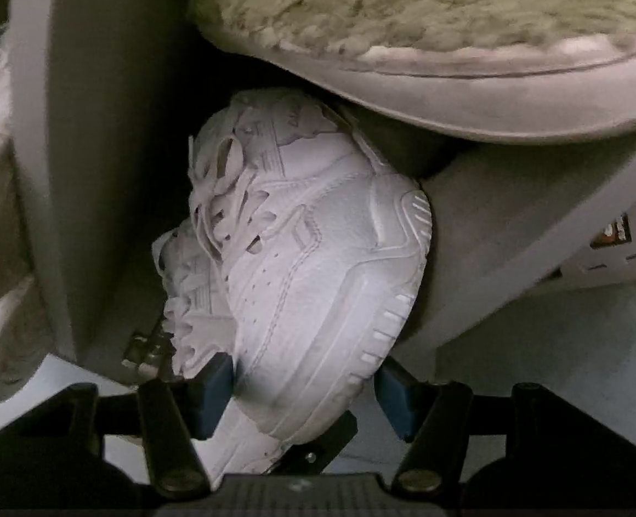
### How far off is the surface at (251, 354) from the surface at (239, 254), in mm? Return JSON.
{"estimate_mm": 32}

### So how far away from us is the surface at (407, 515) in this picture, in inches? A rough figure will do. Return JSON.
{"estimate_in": 2}

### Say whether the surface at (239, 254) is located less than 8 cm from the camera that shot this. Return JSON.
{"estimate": false}

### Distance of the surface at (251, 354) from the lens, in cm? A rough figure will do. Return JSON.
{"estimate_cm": 12}

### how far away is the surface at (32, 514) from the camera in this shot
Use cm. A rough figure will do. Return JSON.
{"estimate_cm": 4}

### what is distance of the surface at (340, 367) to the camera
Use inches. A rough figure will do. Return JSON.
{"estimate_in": 4}

